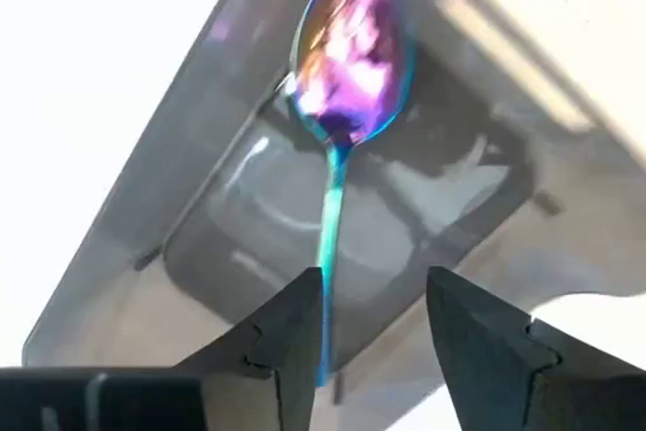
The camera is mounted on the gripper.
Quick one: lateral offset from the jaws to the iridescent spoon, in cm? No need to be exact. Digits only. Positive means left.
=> 1
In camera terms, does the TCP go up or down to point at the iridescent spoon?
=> up
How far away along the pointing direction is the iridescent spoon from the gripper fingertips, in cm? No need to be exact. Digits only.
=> 5
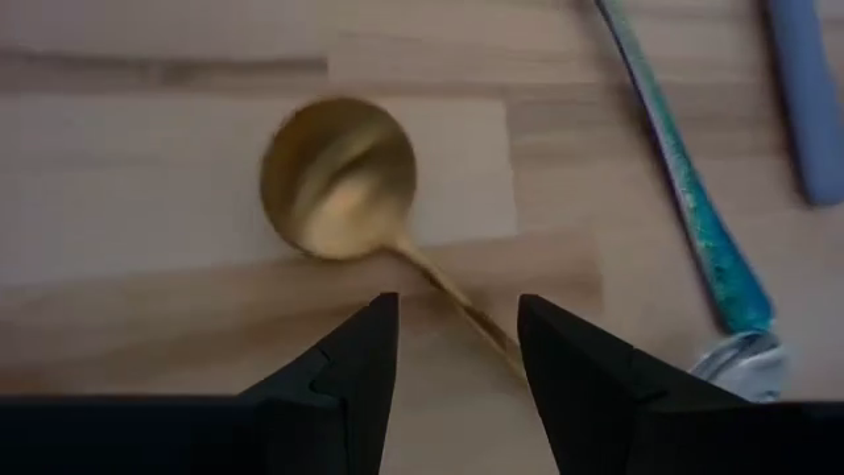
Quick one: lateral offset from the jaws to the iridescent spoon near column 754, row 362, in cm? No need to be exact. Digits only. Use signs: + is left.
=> -10
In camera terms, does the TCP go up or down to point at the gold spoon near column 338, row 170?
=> up
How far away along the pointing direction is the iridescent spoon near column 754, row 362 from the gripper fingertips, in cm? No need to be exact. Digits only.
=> 2
